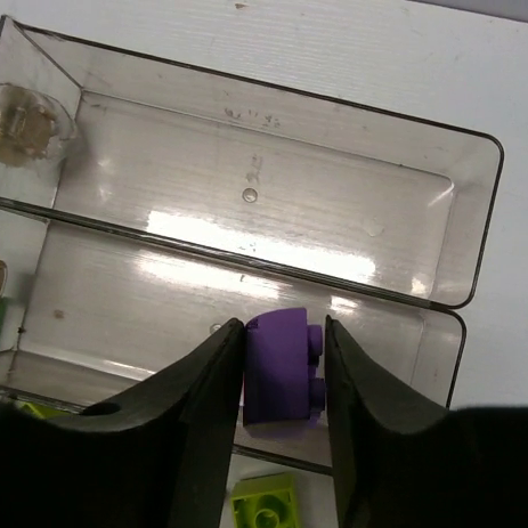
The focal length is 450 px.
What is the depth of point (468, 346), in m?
0.250
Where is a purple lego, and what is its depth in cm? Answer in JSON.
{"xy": [279, 371], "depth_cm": 12.8}
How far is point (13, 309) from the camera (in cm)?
24.2
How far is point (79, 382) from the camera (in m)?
0.235
